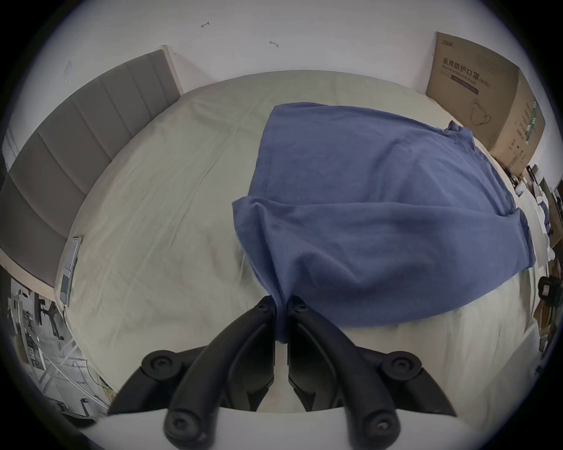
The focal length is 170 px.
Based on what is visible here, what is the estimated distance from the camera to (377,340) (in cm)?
9.8

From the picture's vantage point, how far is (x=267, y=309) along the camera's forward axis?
0.283 feet

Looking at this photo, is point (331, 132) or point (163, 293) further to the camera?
point (331, 132)

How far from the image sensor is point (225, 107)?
349mm

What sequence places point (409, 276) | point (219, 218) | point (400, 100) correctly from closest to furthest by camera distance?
point (409, 276) < point (219, 218) < point (400, 100)

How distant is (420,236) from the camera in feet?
0.411

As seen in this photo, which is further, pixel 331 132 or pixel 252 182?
pixel 331 132

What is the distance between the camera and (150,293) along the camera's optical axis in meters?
0.132

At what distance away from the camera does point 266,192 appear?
179 millimetres

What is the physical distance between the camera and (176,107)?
0.488 meters

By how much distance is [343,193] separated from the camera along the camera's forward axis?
0.168m

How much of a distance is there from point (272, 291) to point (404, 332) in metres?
0.120

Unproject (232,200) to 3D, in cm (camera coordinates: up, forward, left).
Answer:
(2.8, 17.9, 5.5)

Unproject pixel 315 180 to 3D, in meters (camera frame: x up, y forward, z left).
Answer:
(0.051, 0.181, -0.038)

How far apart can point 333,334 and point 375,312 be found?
7.1cm

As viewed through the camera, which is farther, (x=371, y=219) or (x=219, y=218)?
(x=219, y=218)

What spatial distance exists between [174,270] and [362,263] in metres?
0.176

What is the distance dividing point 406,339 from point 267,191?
0.201 m

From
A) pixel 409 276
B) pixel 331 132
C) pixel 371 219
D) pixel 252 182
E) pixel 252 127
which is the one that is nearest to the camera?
pixel 409 276

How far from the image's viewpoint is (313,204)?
0.535 ft

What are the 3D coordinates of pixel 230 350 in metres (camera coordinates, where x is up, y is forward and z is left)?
(-0.049, 0.052, 0.020)

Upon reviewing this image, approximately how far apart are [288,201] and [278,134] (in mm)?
138

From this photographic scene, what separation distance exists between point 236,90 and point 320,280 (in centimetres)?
63.9
